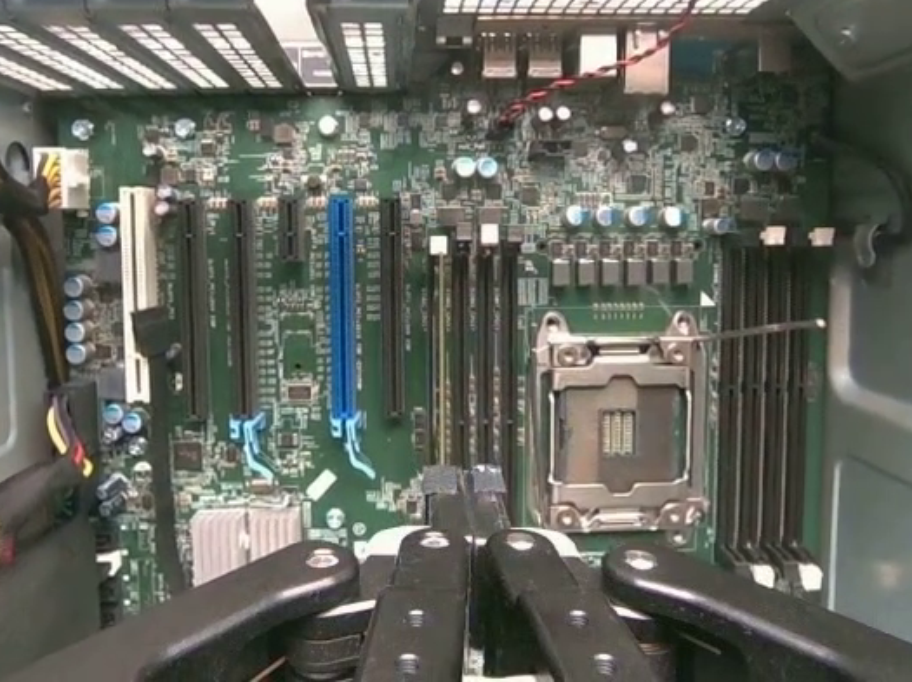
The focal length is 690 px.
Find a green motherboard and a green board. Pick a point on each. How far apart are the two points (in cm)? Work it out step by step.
Green motherboard: at (365, 255), depth ~ 28.8 cm
Green board: at (261, 151), depth ~ 28.4 cm
Offset in the image plane ~ 6.1 cm
Depth offset = 28.8 - 28.4 = 0.4 cm
Distance = sqrt(offset in the image plane**2 + depth offset**2) = sqrt(6.1**2 + 0.4**2) = 6.1 cm
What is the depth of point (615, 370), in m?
0.288
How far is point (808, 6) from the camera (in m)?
0.227
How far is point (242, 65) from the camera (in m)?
0.233
